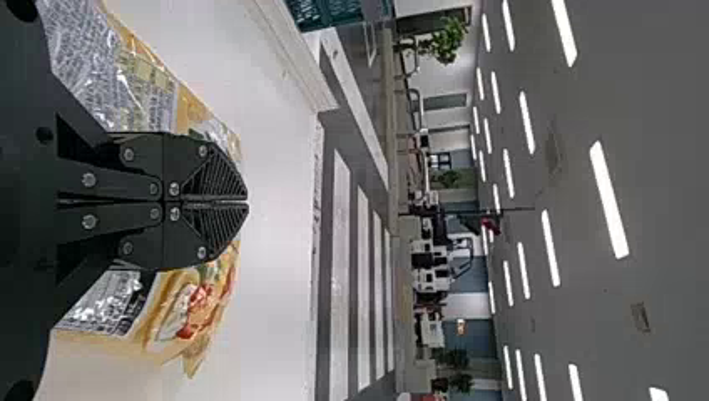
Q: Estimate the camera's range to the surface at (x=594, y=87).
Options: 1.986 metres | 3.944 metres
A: 3.944 metres
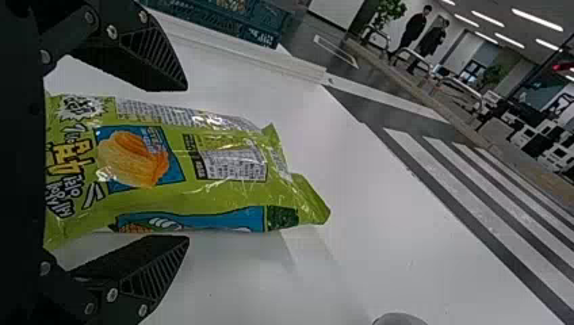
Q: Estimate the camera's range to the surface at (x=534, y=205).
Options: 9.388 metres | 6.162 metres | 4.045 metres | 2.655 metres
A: 4.045 metres
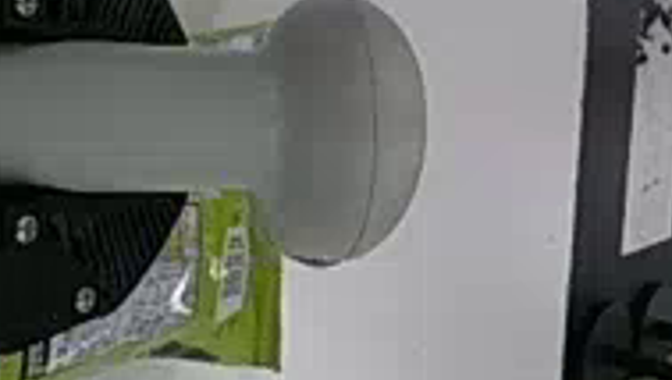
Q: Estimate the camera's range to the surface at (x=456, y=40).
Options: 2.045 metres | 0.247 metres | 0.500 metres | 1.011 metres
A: 0.500 metres
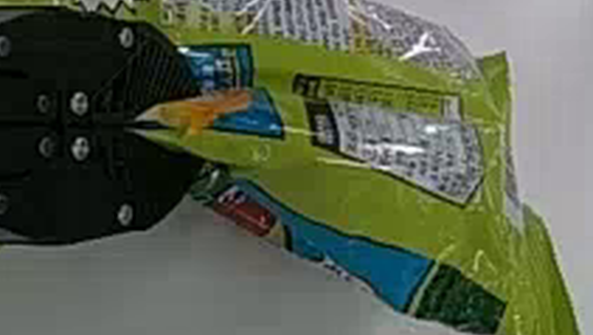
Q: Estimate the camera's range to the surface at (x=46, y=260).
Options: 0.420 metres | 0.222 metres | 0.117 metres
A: 0.222 metres
